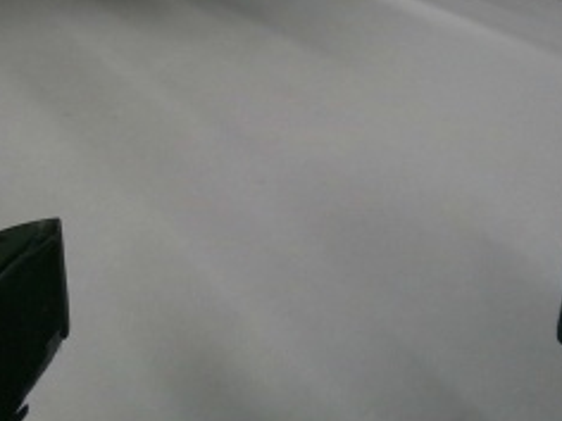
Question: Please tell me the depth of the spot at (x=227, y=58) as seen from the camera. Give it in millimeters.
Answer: 215 millimeters.

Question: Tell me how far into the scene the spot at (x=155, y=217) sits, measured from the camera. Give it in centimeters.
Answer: 16.8 centimeters.

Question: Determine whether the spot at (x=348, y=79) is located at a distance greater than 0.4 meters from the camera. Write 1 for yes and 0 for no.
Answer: 0

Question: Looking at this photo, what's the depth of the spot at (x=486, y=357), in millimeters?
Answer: 128 millimeters.

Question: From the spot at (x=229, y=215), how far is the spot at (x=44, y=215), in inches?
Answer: 2.6 inches.

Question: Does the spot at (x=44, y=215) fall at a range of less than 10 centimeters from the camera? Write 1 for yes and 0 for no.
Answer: 0

